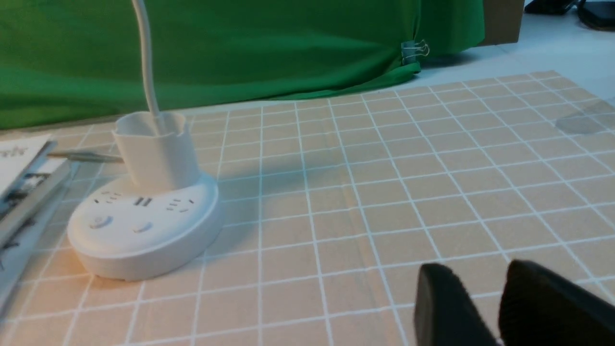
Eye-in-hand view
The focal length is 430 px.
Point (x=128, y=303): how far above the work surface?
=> About 0.0 centimeters
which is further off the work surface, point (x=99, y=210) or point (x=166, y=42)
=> Point (x=166, y=42)
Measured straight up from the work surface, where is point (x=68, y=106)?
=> About 2.9 centimeters
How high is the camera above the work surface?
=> About 25.2 centimeters
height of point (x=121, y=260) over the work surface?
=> About 2.4 centimeters
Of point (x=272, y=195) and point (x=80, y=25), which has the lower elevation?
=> Point (x=272, y=195)
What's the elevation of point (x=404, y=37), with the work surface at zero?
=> About 5.7 centimeters
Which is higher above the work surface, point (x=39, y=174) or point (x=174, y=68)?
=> Point (x=174, y=68)
